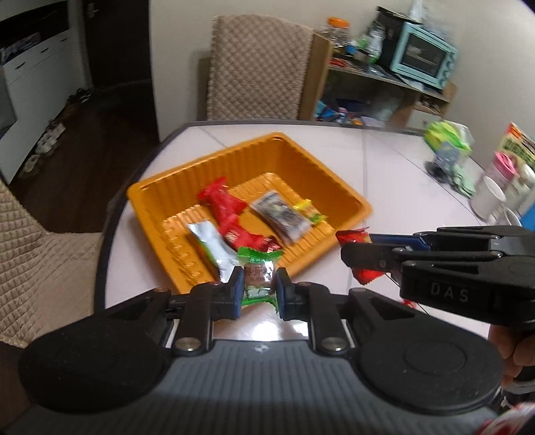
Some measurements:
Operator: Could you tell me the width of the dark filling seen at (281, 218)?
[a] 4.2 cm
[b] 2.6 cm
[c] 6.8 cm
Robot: [a] 4.2 cm
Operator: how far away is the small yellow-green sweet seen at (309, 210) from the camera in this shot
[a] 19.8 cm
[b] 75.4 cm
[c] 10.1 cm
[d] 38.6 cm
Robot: [d] 38.6 cm
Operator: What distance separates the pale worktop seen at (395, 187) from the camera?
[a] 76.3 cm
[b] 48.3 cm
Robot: [b] 48.3 cm
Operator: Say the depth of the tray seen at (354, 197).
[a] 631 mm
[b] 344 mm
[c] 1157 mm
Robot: [b] 344 mm
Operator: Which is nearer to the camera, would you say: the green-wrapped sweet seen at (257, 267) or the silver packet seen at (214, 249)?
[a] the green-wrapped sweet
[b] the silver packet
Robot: [a] the green-wrapped sweet
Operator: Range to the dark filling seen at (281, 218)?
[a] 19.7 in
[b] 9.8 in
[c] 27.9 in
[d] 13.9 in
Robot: [d] 13.9 in
